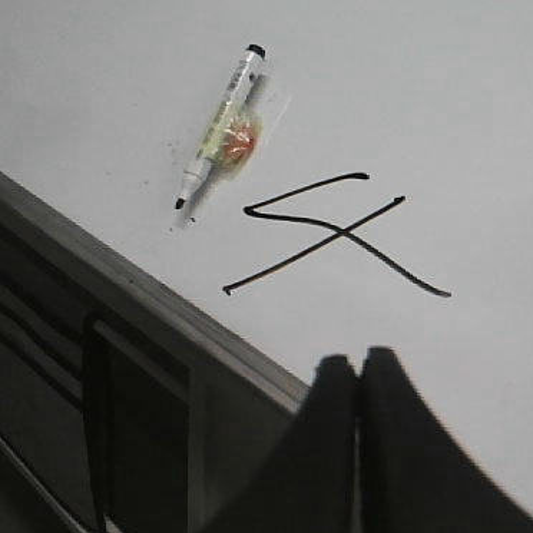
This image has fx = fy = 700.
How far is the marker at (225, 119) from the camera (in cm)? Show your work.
Real span: about 12.5 cm
Edges: (182, 206), (261, 49)
Apparent span = sqrt((261 - 182)^2 + (206 - 49)^2) = 176 px
Distance = focal length * real span / apparent span = 700 * 12.5 / 176 = 49.7 cm
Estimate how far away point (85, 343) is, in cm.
63.1
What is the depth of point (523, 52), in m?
0.434
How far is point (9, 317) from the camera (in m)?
0.721
